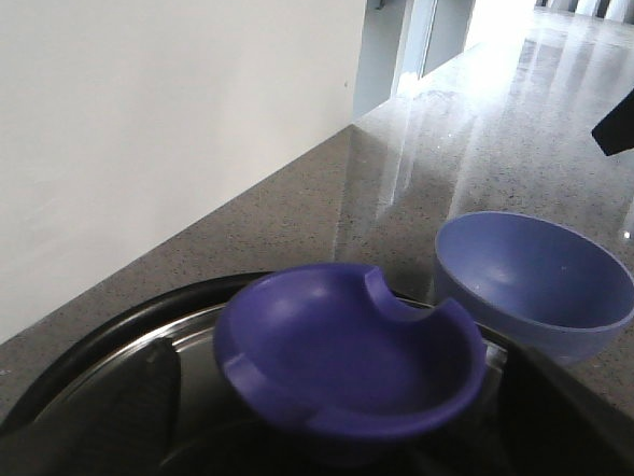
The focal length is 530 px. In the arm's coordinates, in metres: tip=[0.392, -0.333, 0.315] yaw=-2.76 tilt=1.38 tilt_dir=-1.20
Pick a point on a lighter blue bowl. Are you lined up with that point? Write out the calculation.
Lighter blue bowl: pixel (532, 280)
Where the gripper would land if lowered straight down: (341, 393)
Gap right in the picture ≈ 0.176 m
Gap up in the picture ≈ 0.277 m
Picture right, in the arm's axes = (cos(yaw), sin(yaw)) = (cos(-2.76), sin(-2.76)) = (-0.928, -0.372)
Picture up, in the arm's axes = (-sin(yaw), cos(yaw)) = (0.372, -0.928)
Move = gap right · picture right + gap up · picture up = 0.176 · (-0.928, -0.372) + 0.277 · (0.372, -0.928) = (-0.060, -0.323) m
Goal = tip + move = (0.392, -0.333) + (-0.060, -0.323) = (0.332, -0.656) m
Distance to move = √((-0.060)² + (-0.323)²) = 0.329 m
Lined up (within 0.02 m)? 0.329 ≥ 0.02, so no
